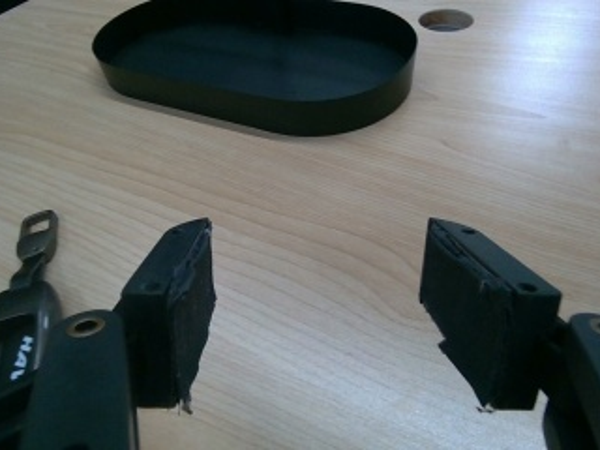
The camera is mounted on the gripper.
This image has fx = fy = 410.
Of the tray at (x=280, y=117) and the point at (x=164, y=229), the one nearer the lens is the point at (x=164, y=229).
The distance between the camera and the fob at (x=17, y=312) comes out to 0.193 meters.
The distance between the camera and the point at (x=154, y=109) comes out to 0.334 meters.
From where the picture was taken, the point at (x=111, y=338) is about 0.062 meters away.
